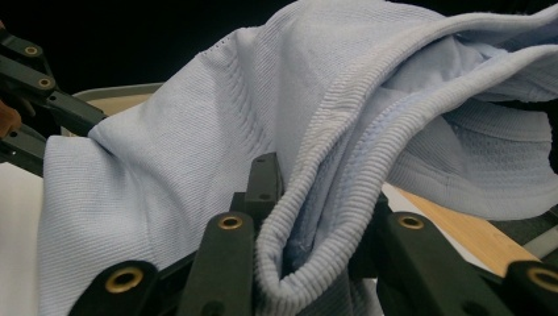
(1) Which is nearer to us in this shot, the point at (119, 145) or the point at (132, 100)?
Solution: point at (119, 145)
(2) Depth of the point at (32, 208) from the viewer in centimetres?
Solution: 30.1
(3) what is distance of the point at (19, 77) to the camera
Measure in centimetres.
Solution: 15.1
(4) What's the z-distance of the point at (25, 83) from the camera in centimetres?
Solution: 15.2
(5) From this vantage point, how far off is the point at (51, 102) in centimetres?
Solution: 15.7
